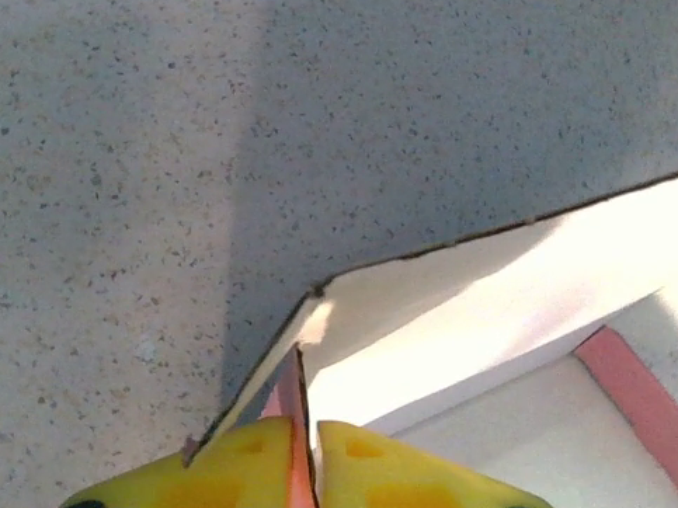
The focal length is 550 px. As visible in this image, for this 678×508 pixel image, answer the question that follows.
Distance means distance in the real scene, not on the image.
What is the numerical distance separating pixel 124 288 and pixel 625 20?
1.162 ft

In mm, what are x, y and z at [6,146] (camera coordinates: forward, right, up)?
(202, -130, 42)

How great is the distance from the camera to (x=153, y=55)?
0.765ft

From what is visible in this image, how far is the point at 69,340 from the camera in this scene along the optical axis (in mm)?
198

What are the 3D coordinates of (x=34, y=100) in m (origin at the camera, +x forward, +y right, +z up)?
(0.209, -0.123, 0.062)

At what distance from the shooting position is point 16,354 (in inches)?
7.48

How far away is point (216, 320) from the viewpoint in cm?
22.2

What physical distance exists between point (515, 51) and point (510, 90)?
27mm

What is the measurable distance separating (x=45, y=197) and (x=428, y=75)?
0.649ft

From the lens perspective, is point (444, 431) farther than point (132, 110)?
Yes

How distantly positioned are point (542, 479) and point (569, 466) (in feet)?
0.062

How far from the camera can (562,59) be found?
335mm

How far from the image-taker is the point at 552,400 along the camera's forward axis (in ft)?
0.922

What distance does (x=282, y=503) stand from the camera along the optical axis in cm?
6.3

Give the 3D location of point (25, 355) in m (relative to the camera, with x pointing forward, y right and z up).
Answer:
(0.191, -0.115, -0.037)

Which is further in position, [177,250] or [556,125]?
[556,125]

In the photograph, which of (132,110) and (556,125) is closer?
(132,110)

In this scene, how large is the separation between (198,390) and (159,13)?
0.546 ft

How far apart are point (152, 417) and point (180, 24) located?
0.171 meters

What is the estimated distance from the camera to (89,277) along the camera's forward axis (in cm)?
20.5

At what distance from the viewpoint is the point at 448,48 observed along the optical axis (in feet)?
0.989

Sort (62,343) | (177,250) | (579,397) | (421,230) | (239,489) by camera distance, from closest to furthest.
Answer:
1. (239,489)
2. (62,343)
3. (177,250)
4. (421,230)
5. (579,397)

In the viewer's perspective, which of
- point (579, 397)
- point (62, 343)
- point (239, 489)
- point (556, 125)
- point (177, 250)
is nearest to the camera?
point (239, 489)
